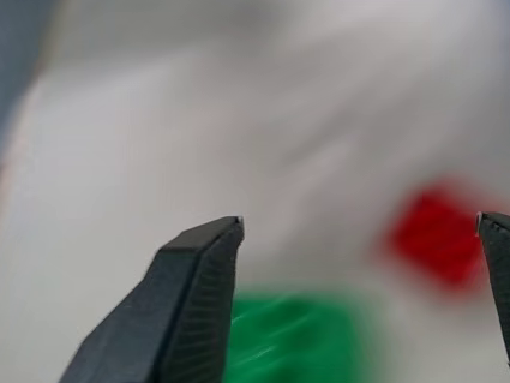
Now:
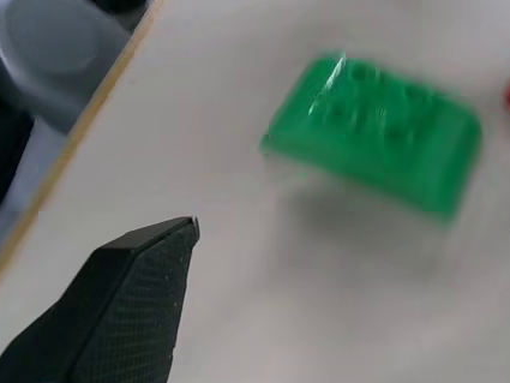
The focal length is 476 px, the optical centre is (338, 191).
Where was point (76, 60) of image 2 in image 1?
out of view
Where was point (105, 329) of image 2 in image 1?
on the gripper
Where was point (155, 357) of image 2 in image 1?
on the gripper
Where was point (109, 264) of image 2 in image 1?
on the gripper
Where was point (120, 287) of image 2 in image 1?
on the gripper
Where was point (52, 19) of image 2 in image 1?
out of view
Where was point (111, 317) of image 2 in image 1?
on the gripper
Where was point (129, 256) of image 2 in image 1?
on the gripper
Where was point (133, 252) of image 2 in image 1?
on the gripper
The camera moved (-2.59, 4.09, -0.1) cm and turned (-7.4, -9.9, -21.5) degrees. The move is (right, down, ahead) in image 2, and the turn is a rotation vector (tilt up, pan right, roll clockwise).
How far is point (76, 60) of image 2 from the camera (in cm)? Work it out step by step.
In image 1: out of view, so can't triangulate
Depth by eye ≈ 33.6 cm
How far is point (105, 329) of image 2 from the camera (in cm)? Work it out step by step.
In image 1: it moves with the camera, so can't triangulate
Depth by eye ≈ 6.2 cm
